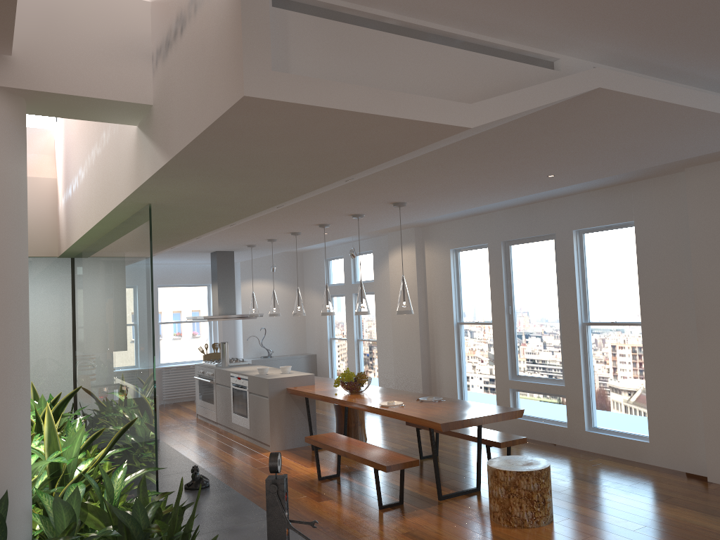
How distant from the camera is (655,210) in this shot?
19.2ft

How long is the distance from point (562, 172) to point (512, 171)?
406 millimetres

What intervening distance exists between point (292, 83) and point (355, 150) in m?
0.65

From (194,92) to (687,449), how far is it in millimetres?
5376

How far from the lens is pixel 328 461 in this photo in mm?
6583

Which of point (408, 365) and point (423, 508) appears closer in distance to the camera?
point (423, 508)

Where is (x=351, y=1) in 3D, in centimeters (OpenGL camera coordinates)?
(-3, 95, -219)

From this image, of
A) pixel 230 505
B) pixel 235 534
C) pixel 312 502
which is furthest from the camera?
pixel 312 502

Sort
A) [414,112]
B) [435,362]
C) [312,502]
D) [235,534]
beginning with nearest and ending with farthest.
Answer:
1. [414,112]
2. [235,534]
3. [312,502]
4. [435,362]

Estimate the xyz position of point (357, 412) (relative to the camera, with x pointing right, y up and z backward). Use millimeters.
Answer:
(-29, -1703, -7460)

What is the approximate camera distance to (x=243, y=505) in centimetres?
406

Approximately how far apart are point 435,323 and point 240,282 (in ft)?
14.6

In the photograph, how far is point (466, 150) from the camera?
3.71m

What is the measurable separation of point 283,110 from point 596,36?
1.44 metres

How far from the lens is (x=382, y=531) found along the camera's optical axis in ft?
14.8

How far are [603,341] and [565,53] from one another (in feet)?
14.4

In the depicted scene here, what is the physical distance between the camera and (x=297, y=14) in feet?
6.86

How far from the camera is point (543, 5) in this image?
2.29 m

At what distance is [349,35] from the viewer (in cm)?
219

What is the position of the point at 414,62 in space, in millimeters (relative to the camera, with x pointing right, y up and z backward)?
(204, 775, -2333)

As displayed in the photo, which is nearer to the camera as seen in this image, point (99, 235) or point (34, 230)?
point (99, 235)

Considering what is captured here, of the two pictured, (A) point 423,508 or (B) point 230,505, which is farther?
(A) point 423,508

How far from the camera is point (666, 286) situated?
227 inches
